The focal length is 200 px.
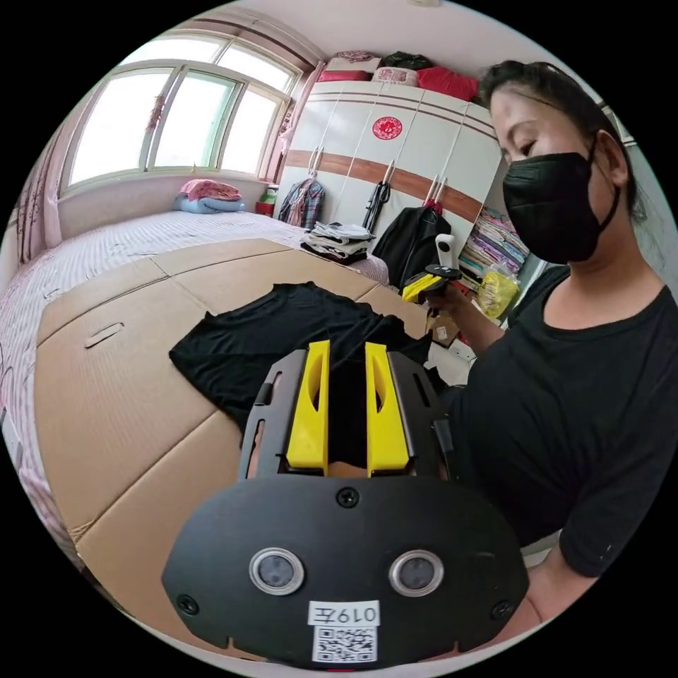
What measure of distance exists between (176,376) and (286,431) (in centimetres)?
32.7

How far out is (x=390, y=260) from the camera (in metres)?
2.014

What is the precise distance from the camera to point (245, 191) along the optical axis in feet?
7.062

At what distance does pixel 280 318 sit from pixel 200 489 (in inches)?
15.14

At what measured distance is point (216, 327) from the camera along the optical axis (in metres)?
0.376

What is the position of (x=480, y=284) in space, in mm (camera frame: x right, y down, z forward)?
(1611, -667, 1913)

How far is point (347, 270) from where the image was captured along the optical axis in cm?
95.4

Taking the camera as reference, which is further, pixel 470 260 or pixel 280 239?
pixel 470 260

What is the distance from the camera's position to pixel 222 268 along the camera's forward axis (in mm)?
618

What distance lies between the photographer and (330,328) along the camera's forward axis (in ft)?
1.618

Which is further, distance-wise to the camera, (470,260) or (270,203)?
(270,203)

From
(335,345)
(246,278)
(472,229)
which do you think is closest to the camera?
(335,345)

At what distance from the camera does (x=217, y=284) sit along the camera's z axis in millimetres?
526

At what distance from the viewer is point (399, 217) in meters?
1.832

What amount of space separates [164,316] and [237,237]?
3.012 ft

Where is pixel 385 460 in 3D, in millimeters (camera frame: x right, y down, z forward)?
(16, 42, 62)

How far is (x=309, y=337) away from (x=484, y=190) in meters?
2.404

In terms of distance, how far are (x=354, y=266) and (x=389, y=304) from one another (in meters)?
0.476

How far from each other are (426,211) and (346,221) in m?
0.967

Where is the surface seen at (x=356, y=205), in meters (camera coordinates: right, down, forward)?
(0.178, -1.634, 2.034)

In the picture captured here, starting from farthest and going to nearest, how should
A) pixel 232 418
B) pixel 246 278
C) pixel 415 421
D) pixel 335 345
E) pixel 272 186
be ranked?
pixel 272 186 > pixel 246 278 > pixel 335 345 > pixel 232 418 > pixel 415 421

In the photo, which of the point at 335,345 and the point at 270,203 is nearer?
the point at 335,345

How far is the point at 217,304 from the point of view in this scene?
45.4 centimetres
